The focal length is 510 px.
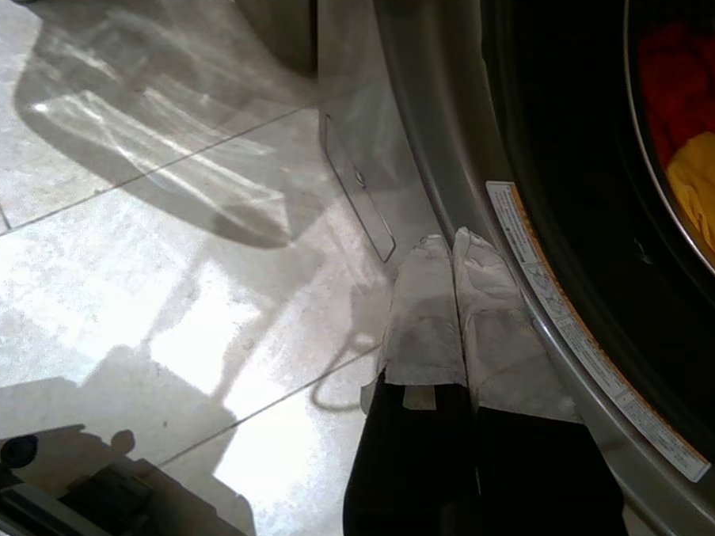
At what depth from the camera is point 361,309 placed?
0.675 meters

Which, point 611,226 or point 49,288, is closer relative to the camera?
point 611,226

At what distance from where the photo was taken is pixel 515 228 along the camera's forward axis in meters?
0.368

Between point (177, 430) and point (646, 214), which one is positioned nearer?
point (646, 214)

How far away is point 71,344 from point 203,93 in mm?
358

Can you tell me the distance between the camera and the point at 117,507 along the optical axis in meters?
0.535

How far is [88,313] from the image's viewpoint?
0.651m

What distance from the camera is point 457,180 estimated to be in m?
0.380

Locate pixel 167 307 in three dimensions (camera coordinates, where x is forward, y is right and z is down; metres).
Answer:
(0.659, -0.231, 0.049)

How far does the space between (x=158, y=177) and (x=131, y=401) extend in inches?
10.97

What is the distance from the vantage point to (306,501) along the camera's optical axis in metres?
0.636

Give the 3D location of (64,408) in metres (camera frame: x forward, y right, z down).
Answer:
(0.635, -0.339, 0.165)

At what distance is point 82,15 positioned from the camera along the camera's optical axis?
0.725 m

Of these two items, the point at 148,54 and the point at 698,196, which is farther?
the point at 148,54

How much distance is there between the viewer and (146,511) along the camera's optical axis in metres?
0.622

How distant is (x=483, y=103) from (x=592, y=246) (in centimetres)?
12.1

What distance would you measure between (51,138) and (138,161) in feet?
0.359

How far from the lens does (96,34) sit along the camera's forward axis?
2.368ft

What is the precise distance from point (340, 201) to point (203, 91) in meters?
0.236

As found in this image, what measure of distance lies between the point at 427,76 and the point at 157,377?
0.490m

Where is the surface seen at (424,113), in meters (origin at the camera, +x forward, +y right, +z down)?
(0.364, 0.049, -0.110)
